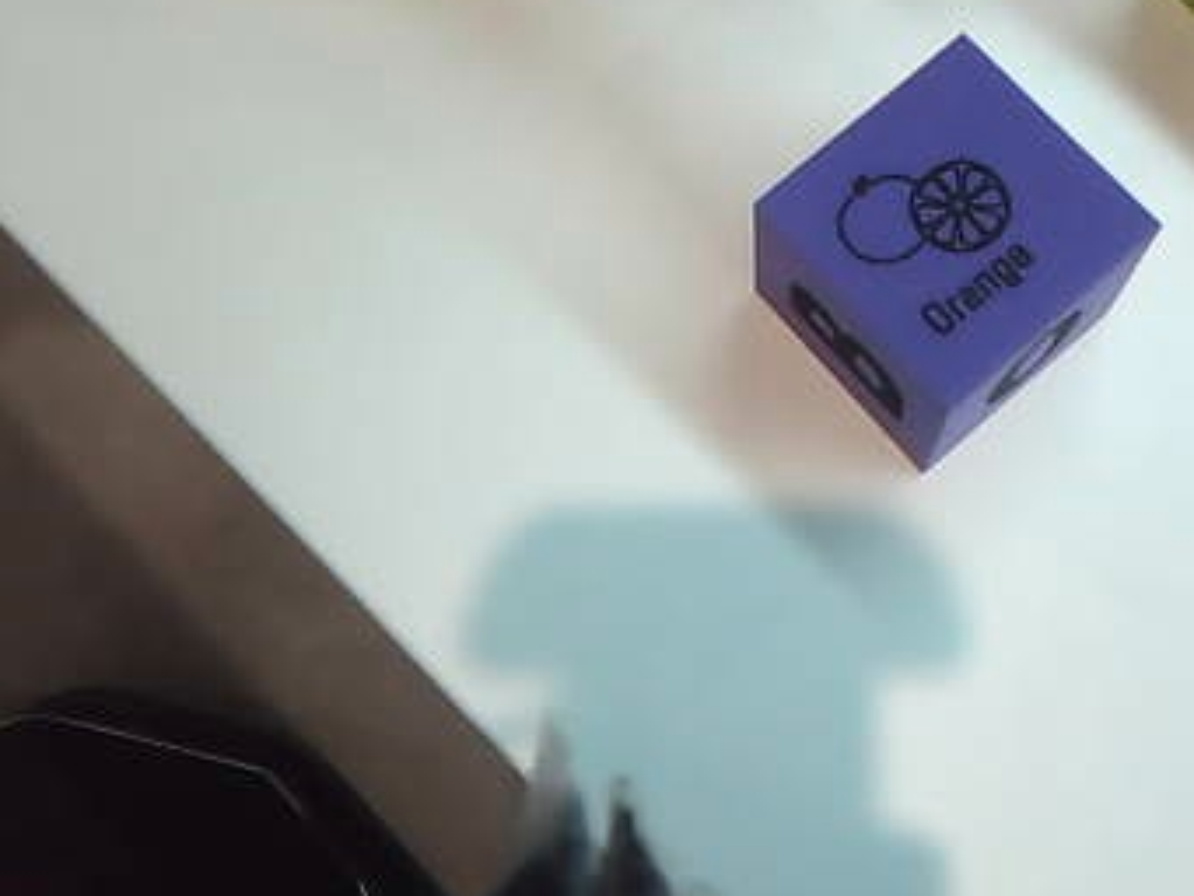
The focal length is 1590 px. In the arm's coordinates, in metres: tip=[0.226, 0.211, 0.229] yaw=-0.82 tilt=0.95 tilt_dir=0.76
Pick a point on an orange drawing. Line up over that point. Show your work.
Orange drawing: pixel (950, 232)
Spot straight below the gripper: (718, 879)
Offset right in the picture ~ 0.041 m
Offset up in the picture ~ 0.105 m
Picture right, in the arm's axes = (cos(yaw), sin(yaw)) = (cos(-0.82), sin(-0.82)) = (0.682, -0.731)
Picture up, in the arm's axes = (-sin(yaw), cos(yaw)) = (0.731, 0.682)
Move = offset right * picture right + offset up * picture up = 0.041 * (0.682, -0.731) + 0.105 * (0.731, 0.682) = (0.105, 0.042) m
New position = tip + move = (0.226, 0.211) + (0.105, 0.042) = (0.331, 0.253) m
Length of the move = sqrt(0.105**2 + 0.042**2) = 0.113 m
Lined up before the move (within 0.02 m)? 0.113 >= 0.02, so no
